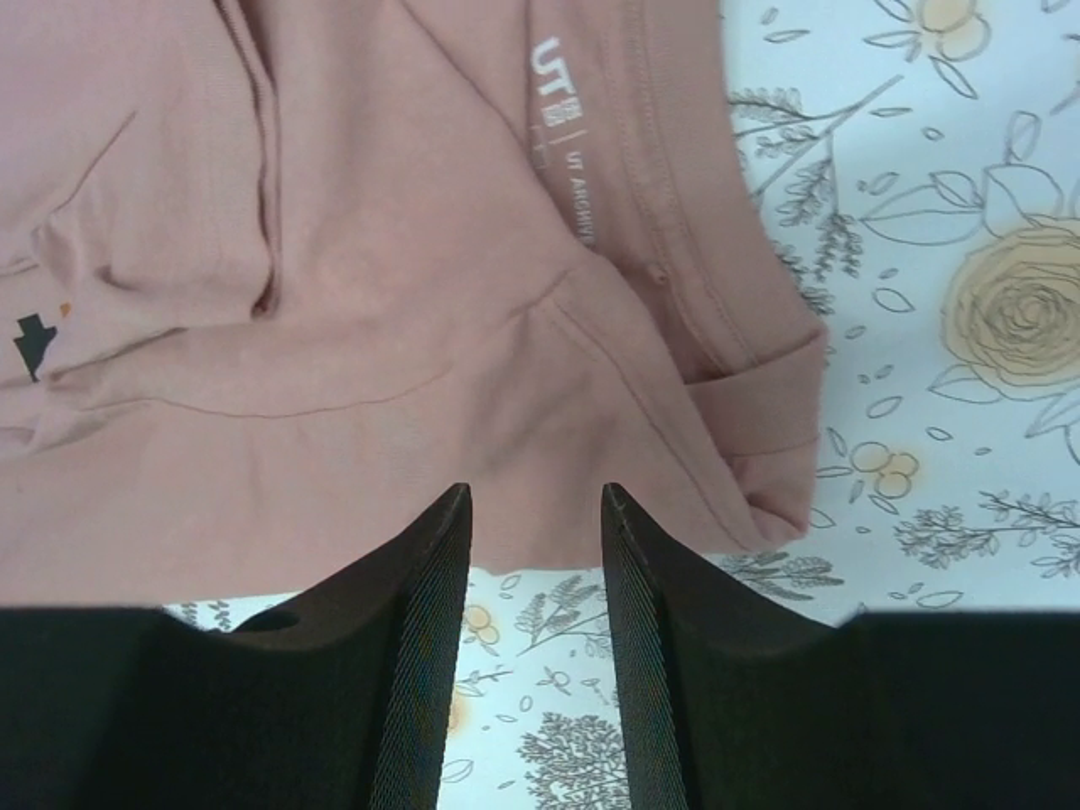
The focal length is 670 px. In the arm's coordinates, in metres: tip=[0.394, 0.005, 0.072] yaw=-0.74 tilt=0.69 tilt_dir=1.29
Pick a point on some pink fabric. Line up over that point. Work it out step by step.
Pink fabric: pixel (380, 252)
Spot straight below the gripper: (588, 443)
Gap right in the picture ≈ -0.069 m
Gap up in the picture ≈ 0.052 m
Picture right, in the arm's axes = (cos(yaw), sin(yaw)) = (cos(-0.74), sin(-0.74)) = (0.738, -0.674)
Picture up, in the arm's axes = (-sin(yaw), cos(yaw)) = (0.674, 0.738)
Move = gap right · picture right + gap up · picture up = -0.069 · (0.738, -0.674) + 0.052 · (0.674, 0.738) = (-0.016, 0.085) m
New position = tip + move = (0.394, 0.005) + (-0.016, 0.085) = (0.378, 0.090) m
Distance to move = √((-0.016)² + 0.085²) = 0.086 m
Already lined up (within 0.02 m)? 0.086 ≥ 0.02, so no
